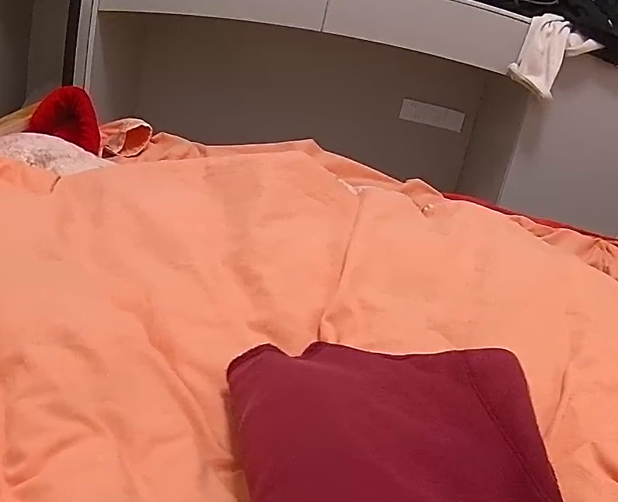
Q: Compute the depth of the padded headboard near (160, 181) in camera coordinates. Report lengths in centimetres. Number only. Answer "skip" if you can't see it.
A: skip
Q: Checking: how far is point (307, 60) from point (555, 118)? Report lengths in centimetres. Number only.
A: 93.9
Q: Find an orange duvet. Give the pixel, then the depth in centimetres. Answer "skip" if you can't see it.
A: (5, 303), 43.2 cm
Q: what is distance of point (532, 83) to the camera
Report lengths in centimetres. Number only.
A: 160.7
